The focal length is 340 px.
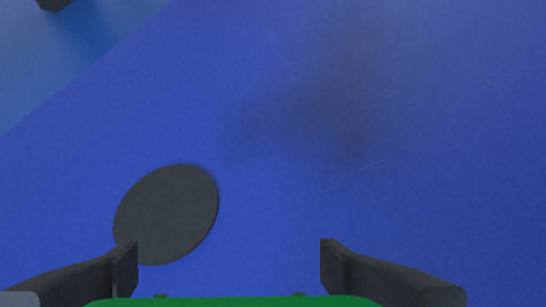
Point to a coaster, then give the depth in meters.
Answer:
(167,213), 0.267 meters

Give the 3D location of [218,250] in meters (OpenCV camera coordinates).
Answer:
(-0.040, 0.070, 0.244)

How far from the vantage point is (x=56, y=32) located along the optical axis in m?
2.280

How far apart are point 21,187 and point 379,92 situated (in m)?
0.360

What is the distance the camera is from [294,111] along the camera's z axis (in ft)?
1.045

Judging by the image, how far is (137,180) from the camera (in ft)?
0.987

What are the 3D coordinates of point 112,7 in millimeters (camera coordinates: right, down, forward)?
(-1135, -1033, 2326)

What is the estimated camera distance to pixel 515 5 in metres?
0.351

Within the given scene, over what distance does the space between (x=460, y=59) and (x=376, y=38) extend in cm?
7.8

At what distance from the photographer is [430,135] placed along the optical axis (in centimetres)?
27.5

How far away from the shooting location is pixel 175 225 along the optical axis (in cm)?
25.9

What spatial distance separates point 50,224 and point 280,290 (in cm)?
21.7

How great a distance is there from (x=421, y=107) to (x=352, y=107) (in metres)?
0.052

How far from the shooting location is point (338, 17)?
399 mm

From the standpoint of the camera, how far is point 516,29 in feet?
1.083
